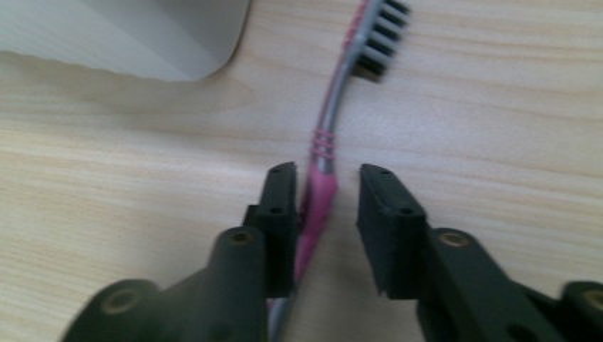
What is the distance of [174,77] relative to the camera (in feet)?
0.374

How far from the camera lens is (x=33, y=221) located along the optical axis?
0.128 metres

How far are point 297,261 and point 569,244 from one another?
94 mm

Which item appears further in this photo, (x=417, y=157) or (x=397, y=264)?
(x=417, y=157)

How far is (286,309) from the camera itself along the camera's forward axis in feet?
0.369

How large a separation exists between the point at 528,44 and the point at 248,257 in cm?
12.2

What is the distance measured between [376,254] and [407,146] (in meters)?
0.049

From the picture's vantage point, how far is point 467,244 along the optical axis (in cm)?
6.7

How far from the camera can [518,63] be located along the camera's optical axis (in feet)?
0.363

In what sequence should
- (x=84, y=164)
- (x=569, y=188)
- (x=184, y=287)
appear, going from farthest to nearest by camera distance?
(x=84, y=164)
(x=569, y=188)
(x=184, y=287)

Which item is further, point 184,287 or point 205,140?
point 205,140

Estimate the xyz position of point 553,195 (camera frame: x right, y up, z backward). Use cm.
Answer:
(8.8, -0.9, -10.7)

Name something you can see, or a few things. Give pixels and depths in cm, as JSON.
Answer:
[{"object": "pink handle", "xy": [320, 193], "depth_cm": 9.3}, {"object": "white container", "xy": [142, 36], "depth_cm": 8.3}]

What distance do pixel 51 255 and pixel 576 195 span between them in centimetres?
20.1

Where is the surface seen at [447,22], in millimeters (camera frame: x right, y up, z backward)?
(55, 55, -115)

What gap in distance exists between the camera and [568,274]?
0.105 m

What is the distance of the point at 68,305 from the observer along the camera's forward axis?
124 millimetres

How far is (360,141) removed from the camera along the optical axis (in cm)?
11.6
